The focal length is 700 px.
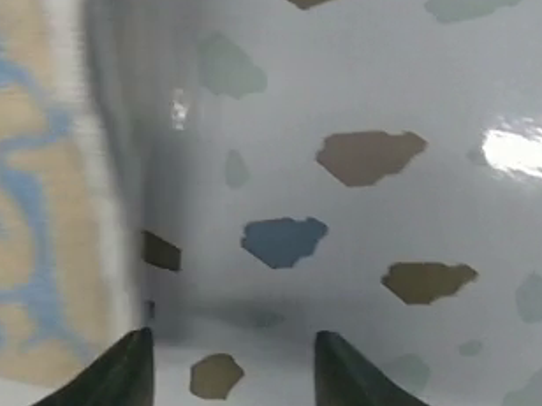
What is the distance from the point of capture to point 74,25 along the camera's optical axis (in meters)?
0.129

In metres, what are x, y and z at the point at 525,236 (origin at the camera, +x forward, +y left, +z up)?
(0.142, -0.051, -0.007)

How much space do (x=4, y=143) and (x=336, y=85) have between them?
0.069m

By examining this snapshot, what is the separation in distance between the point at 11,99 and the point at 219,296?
62 mm

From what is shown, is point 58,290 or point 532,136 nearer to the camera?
point 532,136

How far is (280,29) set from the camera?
0.135m

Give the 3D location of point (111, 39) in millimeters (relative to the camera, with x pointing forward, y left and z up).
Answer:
(136, 31, 32)

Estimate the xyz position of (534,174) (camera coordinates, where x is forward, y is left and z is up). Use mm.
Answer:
(138, -51, 5)

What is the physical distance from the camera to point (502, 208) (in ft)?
0.463

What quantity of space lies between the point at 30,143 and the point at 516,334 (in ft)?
0.364

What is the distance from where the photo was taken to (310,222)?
14.9 centimetres

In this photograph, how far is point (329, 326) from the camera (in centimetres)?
15.8

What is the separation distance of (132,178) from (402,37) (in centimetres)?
6.2

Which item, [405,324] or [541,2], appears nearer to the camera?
[541,2]

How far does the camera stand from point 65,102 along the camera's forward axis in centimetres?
13.7

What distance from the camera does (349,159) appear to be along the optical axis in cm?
14.2

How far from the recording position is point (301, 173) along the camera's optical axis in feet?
0.476

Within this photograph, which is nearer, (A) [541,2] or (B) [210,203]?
(A) [541,2]

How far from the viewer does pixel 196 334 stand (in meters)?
0.165

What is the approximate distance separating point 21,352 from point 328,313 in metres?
0.078

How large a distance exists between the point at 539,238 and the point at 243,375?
74mm
